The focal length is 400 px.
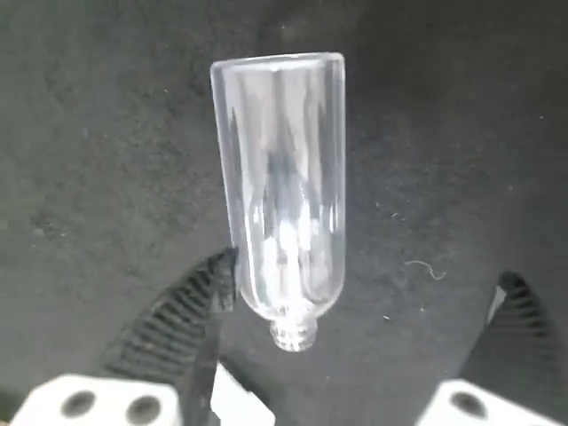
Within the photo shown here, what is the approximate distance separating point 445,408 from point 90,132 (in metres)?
0.167

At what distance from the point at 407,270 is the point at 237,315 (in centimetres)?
8.6

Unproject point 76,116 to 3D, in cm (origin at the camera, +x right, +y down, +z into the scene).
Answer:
(-8.7, -3.9, 17.4)

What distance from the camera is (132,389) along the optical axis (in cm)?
7.7

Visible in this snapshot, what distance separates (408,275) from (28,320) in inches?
8.54

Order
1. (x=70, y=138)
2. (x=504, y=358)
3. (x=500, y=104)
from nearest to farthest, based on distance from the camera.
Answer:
(x=504, y=358) → (x=500, y=104) → (x=70, y=138)

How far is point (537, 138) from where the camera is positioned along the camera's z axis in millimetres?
138

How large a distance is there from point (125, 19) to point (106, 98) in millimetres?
33

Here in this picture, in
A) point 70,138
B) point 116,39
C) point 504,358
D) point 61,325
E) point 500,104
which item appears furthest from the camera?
point 61,325

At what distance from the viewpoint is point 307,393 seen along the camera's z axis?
20.9cm

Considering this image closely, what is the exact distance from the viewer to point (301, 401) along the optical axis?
21.3cm

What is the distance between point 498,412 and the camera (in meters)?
0.071

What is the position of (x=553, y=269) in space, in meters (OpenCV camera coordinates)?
(0.104, 0.023, 0.153)

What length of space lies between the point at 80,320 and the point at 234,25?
18.0cm

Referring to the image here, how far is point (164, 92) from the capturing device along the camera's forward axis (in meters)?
0.162

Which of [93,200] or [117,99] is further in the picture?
[93,200]

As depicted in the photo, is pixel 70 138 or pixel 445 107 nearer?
pixel 445 107

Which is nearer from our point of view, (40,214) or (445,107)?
(445,107)

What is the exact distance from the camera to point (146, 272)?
20.1 cm

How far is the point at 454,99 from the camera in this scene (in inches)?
5.51

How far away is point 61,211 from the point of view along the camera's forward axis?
0.198m

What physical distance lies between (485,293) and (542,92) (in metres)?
0.078

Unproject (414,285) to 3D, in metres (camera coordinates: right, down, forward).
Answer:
(0.057, 0.033, 0.170)
